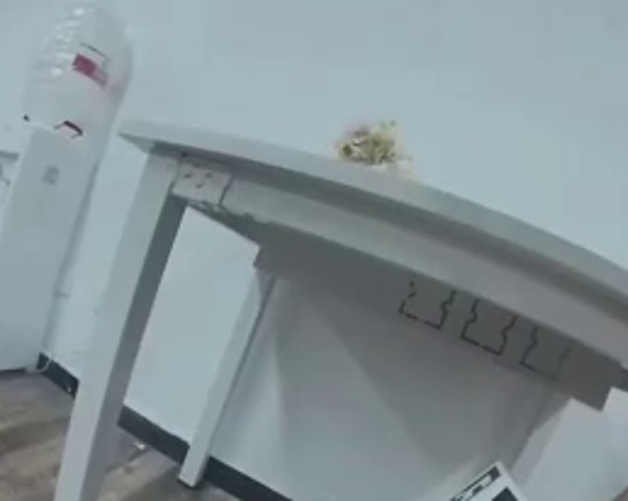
Q1. Can you tell me which is farther away, the point at (273, 3) or the point at (8, 285)? Return JSON.
A1. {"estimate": "point at (273, 3)"}

Q2. Compared with the point at (105, 59), is the point at (354, 473) farther from the camera? Return JSON.
A2. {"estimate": false}

Q3. Now find how far the point at (118, 149) is from the point at (273, 3). [mm] Return JSON.
A3. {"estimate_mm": 717}

Q4. How far away does the point at (69, 276) sit from the point where this was shot in mm? Return JSON.
A4. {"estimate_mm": 1125}

Q5. From where this photo was taken, how far away is the point at (64, 227) in mm? Return JSON.
A5. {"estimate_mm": 1098}

Q6. I want to know how far the point at (118, 149) is from the camera. [mm] Return JSON.
A6. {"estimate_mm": 1170}

